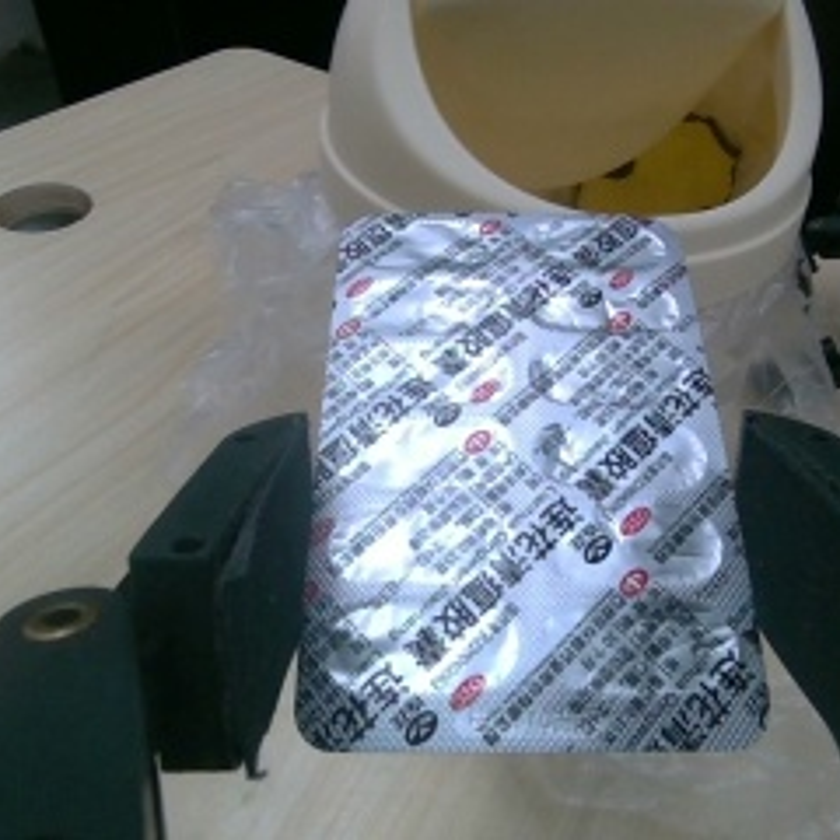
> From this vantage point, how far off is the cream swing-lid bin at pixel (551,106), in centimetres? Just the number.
21.0
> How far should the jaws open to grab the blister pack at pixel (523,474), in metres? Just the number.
0.054
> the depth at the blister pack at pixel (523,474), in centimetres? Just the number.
10.0
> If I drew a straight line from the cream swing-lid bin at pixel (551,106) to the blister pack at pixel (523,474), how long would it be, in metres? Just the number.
0.146
